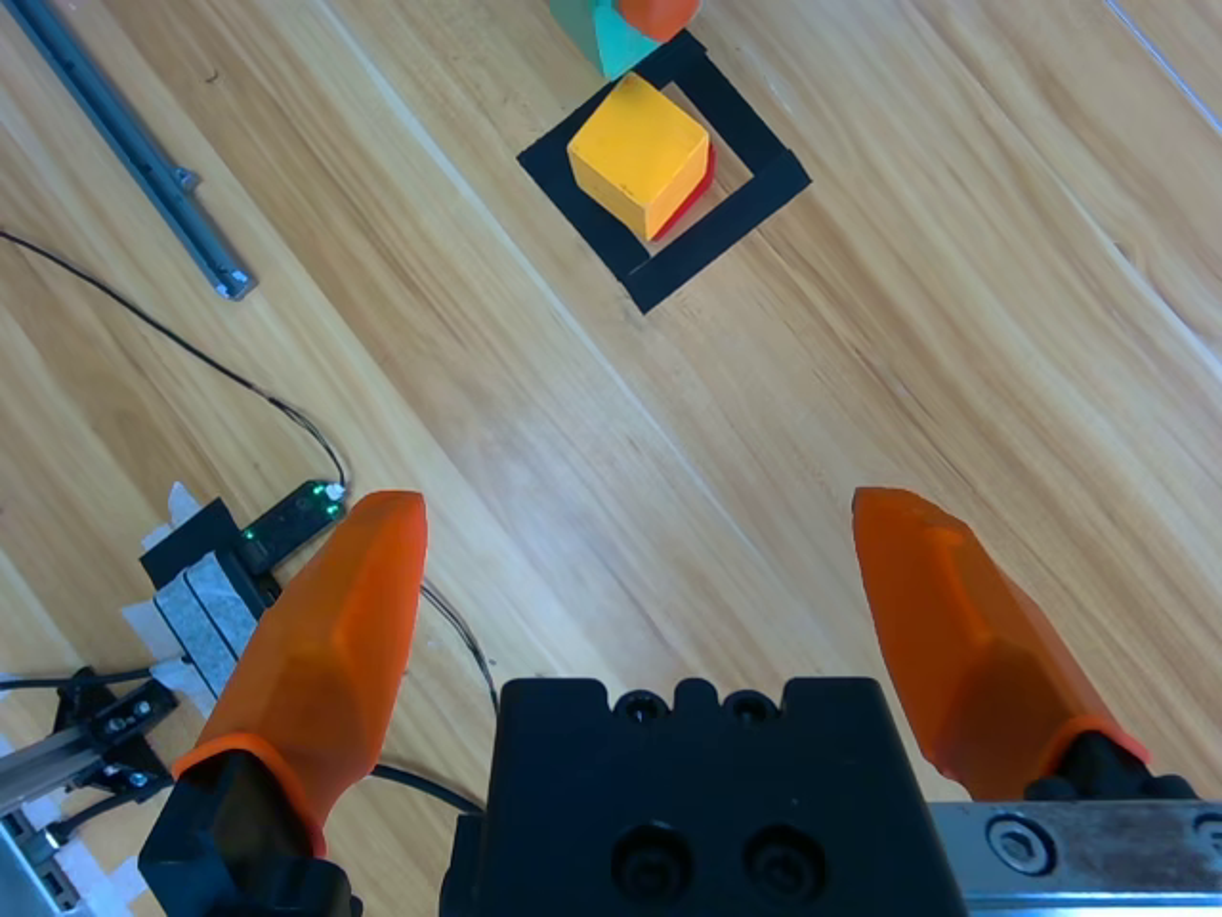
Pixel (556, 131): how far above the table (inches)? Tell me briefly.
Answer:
It's 0.0 in up.
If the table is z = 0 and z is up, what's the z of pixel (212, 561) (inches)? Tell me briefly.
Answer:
Its height is 0.8 in.
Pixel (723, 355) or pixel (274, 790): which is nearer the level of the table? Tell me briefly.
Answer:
Pixel (723, 355) is lower.
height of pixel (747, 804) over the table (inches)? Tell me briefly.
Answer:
It's 11.6 in up.
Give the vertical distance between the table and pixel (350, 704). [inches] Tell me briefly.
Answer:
Its height is 10.7 in.
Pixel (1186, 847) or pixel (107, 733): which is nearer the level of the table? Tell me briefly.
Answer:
Pixel (107, 733) is lower.
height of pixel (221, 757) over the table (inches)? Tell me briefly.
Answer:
It's 11.4 in up.
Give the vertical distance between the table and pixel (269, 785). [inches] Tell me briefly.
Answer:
Its height is 11.3 in.
